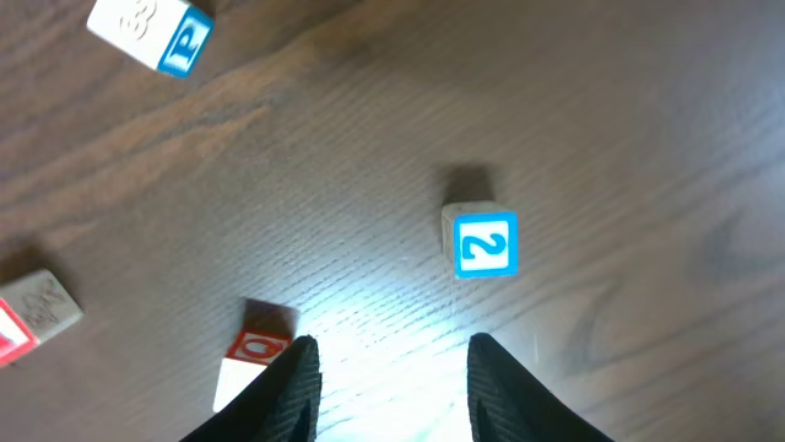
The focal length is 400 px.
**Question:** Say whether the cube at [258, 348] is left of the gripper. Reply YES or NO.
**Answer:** YES

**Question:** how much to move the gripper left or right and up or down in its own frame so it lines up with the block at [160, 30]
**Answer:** 92 mm to the left, then 74 mm up

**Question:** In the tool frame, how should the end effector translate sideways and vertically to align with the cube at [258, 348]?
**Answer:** 68 mm to the left, then 74 mm down

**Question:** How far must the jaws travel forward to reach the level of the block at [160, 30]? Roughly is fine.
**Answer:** around 103 mm

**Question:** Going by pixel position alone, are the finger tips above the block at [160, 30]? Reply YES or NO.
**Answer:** NO

